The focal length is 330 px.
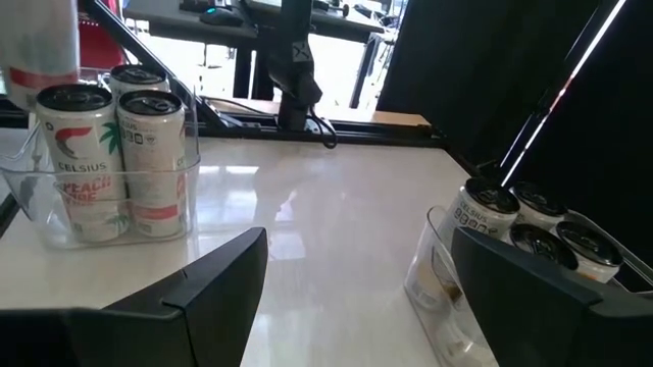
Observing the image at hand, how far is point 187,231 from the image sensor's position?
1.314ft

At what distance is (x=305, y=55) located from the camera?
56.6cm

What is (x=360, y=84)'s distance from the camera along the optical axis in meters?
2.622

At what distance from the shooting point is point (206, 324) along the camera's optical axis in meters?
0.066

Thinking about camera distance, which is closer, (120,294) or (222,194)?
(120,294)

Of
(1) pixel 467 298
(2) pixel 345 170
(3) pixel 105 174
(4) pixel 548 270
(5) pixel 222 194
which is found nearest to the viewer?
(4) pixel 548 270

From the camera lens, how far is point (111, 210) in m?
0.335

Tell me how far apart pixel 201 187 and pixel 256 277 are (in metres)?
0.419

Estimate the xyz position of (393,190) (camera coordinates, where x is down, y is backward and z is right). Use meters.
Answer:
(0.011, -0.591, 0.110)

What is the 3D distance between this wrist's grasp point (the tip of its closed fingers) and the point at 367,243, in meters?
0.364

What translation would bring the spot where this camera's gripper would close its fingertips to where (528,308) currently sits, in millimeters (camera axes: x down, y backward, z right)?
(9, 38, 32)

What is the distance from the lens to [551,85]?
0.991 metres

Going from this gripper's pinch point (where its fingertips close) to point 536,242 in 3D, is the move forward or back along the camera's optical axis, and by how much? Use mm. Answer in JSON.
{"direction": "forward", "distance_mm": 161}

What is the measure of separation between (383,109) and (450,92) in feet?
0.680

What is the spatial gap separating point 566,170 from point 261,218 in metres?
0.986

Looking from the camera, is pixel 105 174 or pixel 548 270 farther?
pixel 105 174

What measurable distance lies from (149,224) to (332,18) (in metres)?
0.912

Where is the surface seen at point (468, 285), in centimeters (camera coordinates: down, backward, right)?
(3.0, -9.5, 4.0)

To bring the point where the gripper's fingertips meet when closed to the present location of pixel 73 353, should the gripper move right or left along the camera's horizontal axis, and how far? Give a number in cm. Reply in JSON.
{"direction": "left", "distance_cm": 4.0}

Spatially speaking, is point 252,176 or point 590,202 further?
point 590,202

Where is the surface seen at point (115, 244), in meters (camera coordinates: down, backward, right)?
(0.067, -0.361, -0.239)

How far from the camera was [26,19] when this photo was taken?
0.310m

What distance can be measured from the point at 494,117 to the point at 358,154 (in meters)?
0.618

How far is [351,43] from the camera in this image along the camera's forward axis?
3.744ft

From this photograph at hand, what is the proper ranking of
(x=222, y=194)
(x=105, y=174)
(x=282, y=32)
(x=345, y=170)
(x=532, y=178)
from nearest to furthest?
(x=105, y=174), (x=222, y=194), (x=282, y=32), (x=345, y=170), (x=532, y=178)

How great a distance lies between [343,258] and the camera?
431 millimetres

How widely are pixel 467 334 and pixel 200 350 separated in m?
0.297
